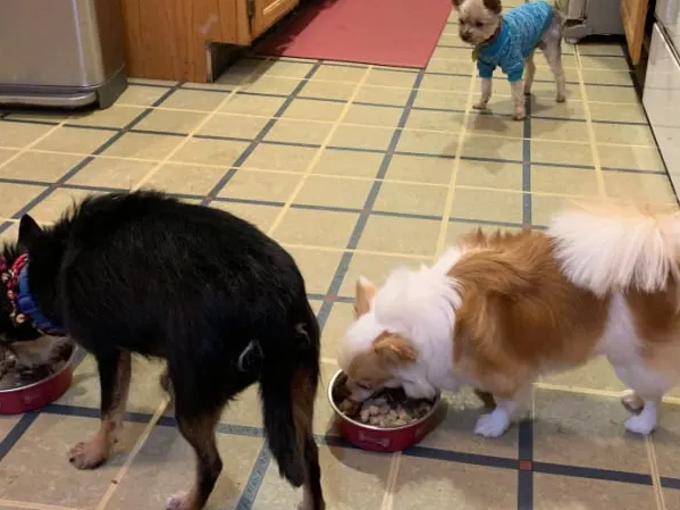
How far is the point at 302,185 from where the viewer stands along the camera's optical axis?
8.47 ft

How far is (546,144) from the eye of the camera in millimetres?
2943

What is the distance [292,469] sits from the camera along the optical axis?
1180mm

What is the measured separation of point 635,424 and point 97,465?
1.06m

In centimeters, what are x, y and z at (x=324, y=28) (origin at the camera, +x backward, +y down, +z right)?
(-423, -121, -8)

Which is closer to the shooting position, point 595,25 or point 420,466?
point 420,466

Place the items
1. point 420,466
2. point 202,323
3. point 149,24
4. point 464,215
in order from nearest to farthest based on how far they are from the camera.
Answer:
point 202,323 → point 420,466 → point 464,215 → point 149,24

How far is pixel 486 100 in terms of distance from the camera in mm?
3248

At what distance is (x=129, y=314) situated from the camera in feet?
4.05

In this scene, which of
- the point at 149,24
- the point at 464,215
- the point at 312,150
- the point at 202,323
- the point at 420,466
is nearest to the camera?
the point at 202,323

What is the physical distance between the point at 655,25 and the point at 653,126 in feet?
1.46

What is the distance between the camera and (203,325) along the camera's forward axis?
1.18 metres

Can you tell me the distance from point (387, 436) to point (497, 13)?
6.99 ft

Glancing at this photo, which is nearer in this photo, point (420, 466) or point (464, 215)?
point (420, 466)

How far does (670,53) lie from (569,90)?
0.75 meters

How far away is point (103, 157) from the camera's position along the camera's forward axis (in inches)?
110

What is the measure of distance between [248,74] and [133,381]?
7.11 ft

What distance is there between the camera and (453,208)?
2461 mm

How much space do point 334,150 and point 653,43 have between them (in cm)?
134

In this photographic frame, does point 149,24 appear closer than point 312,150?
No

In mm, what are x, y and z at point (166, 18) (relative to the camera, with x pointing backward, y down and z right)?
(-3435, -1024, -753)

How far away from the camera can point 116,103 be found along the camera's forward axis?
328 centimetres

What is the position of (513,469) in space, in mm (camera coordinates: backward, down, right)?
(-1509, 409, 331)
